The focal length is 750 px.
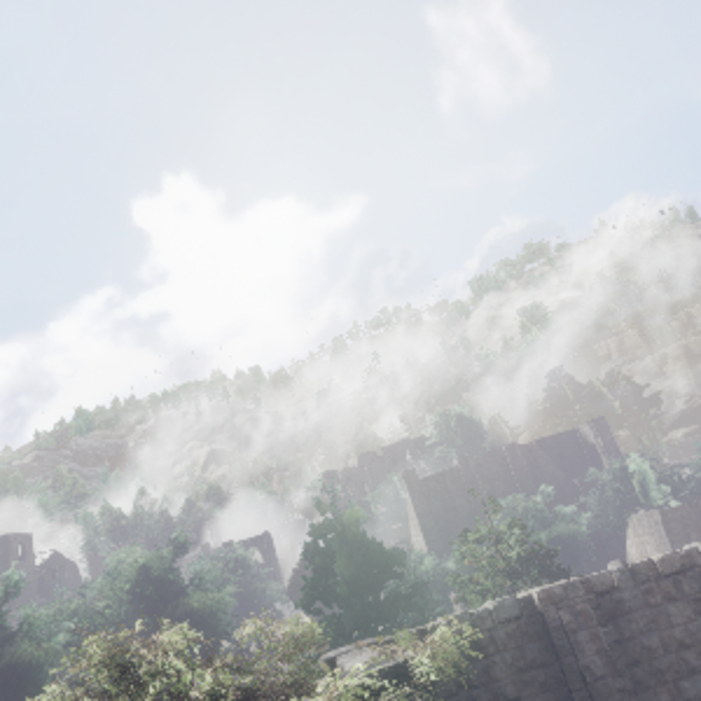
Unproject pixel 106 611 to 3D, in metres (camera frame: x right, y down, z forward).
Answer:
(-14.88, 15.04, 46.68)

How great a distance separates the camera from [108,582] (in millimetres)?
47142

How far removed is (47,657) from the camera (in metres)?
41.6

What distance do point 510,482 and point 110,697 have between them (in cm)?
6111

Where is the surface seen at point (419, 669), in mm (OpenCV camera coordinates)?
(947, 4792, 12869)

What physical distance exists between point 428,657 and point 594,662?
22.2 ft

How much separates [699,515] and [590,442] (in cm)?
3123

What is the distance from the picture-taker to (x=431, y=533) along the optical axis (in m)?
67.9

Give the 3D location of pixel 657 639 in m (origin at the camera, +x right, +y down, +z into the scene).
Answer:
(6.64, 6.13, 18.79)

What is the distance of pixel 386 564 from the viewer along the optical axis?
34.0 meters

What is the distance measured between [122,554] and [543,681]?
35.2 meters

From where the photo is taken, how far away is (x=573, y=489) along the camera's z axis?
69659 mm

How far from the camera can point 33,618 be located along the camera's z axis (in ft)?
138

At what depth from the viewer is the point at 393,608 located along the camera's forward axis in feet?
110

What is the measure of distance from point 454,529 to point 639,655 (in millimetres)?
50429

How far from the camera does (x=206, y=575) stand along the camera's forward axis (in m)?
48.7

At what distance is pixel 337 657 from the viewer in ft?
57.1

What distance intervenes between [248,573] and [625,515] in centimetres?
3553
